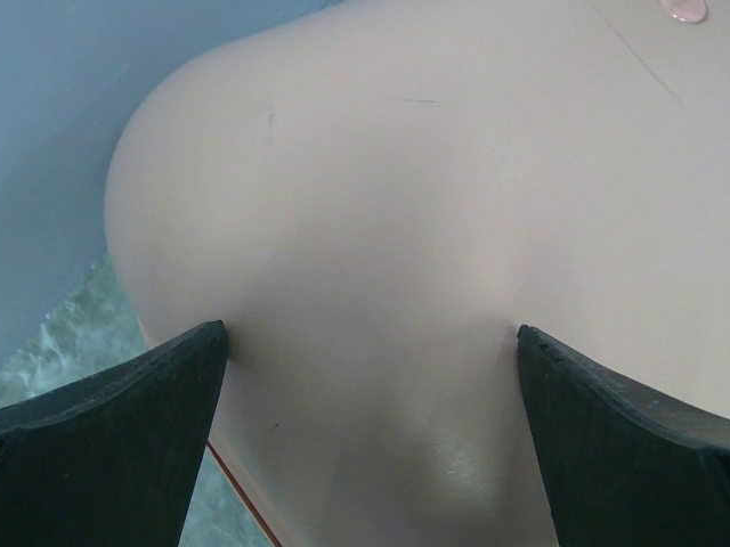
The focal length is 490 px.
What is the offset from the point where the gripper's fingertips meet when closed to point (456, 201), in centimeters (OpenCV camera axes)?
(2.9, -4.3, 2.0)

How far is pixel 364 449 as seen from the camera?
141mm

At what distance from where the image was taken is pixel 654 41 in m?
0.23

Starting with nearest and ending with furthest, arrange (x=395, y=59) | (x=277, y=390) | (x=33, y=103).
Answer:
(x=277, y=390) → (x=395, y=59) → (x=33, y=103)

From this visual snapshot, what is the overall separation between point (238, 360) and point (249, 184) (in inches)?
2.18

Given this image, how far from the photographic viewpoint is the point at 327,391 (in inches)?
5.63

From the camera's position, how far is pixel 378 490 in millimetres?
139

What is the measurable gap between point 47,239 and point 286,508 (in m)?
0.27

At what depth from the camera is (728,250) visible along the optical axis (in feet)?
0.61

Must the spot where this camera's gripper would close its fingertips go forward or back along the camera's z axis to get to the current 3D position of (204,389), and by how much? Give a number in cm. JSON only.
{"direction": "back", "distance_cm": 1.9}

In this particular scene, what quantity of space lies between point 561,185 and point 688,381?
0.08 metres

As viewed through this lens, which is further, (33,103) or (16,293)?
(16,293)

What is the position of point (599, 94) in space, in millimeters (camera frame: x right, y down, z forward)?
(101, -77, 206)

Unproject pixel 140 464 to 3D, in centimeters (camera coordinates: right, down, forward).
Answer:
(-4.4, 3.8, 9.9)

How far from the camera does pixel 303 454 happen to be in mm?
141

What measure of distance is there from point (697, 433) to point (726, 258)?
15.1cm

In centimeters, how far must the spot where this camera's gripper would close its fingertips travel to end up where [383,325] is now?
0.4

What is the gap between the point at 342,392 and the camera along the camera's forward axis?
14.3 cm

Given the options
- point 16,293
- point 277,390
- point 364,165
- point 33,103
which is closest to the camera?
point 277,390

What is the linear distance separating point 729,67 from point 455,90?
0.504 ft

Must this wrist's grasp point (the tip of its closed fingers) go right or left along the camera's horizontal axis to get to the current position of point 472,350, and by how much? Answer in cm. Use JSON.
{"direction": "right", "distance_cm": 3.1}

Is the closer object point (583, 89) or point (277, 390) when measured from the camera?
point (277, 390)

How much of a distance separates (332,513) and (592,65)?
8.15 inches

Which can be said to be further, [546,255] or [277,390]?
[546,255]

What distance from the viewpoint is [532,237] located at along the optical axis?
0.17 metres

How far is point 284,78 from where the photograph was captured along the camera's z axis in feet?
0.58

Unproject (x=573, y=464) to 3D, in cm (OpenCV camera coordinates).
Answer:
(4.5, 4.1, 10.3)
